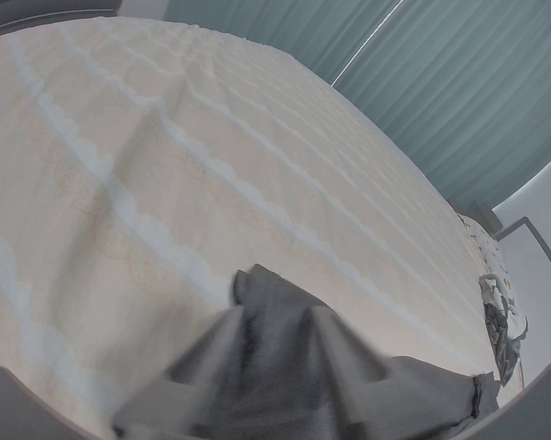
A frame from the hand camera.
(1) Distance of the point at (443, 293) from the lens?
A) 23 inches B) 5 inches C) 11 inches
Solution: C
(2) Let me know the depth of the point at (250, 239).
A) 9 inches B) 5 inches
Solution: B
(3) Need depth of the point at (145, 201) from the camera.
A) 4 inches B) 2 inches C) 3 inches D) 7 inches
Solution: A
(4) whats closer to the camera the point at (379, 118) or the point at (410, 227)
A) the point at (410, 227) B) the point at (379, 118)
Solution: A
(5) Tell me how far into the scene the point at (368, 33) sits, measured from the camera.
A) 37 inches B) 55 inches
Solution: A
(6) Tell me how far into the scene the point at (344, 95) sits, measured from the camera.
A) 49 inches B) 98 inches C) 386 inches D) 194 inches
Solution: A
